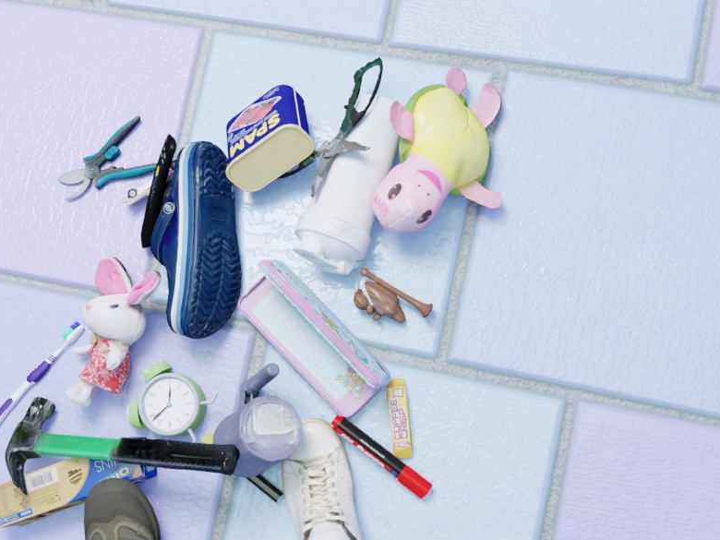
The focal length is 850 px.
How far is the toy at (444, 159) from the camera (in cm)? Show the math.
Opposite edges: (490, 84), (384, 227)
Real span across the line of sight ≈ 21.9 cm
Span in pixels = √((490 - 384)² + (227 - 84)²) = 178 px
Distance from the camera = focal length × real span / span in pixels = 850 × 21.9 / 178 = 104.6 cm
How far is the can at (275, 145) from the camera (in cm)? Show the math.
Opposite edges: (225, 173), (307, 118)
Real span across the line of sight ≈ 12.4 cm
Span in pixels = √((307 - 225)² + (173 - 118)²) = 99 px
Distance from the camera = focal length × real span / span in pixels = 850 × 12.4 / 99 = 106.5 cm
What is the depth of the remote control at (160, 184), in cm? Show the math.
Opposite edges: (172, 135), (143, 248)
Real span across the line of sight ≈ 14.9 cm
Span in pixels = √((172 - 143)² + (248 - 135)²) = 117 px
Distance from the camera = focal length × real span / span in pixels = 850 × 14.9 / 117 = 108.2 cm
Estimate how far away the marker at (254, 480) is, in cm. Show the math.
Opposite edges: (204, 436), (280, 498)
Real span across the line of sight ≈ 12.4 cm
Span in pixels = √((280 - 204)² + (498 - 436)²) = 98 px
Distance from the camera = focal length × real span / span in pixels = 850 × 12.4 / 98 = 107.6 cm
